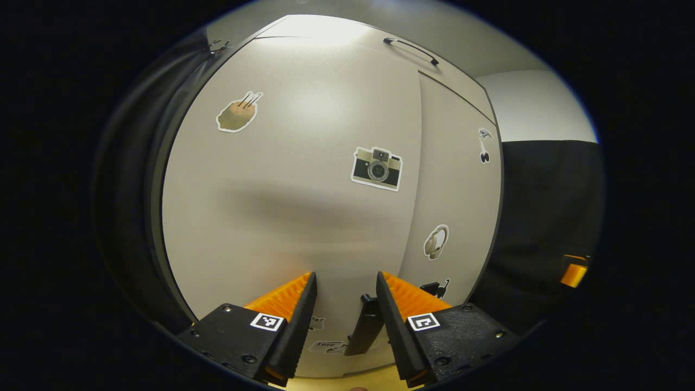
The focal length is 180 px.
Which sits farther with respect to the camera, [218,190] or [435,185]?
[435,185]

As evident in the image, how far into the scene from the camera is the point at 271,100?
12.5 cm

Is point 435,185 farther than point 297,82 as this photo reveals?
Yes

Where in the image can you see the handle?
(368, 325)

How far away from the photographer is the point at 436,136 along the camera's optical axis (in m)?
0.204

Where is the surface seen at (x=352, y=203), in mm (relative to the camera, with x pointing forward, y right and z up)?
(155, 4, -6)

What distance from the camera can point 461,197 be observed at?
22.9cm

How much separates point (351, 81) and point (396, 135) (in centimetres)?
8.4

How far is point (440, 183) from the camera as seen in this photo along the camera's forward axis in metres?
0.211

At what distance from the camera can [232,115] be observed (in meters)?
0.115

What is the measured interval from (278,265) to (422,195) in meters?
0.182

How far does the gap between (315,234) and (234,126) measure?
13.2cm

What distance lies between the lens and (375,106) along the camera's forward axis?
156 millimetres

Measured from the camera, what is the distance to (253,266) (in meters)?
0.129

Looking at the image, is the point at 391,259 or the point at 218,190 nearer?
the point at 218,190

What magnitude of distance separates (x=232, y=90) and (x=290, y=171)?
118 millimetres

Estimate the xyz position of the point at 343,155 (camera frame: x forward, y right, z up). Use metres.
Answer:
(0.149, -0.003, 0.043)

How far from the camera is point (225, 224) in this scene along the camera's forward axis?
0.395 ft
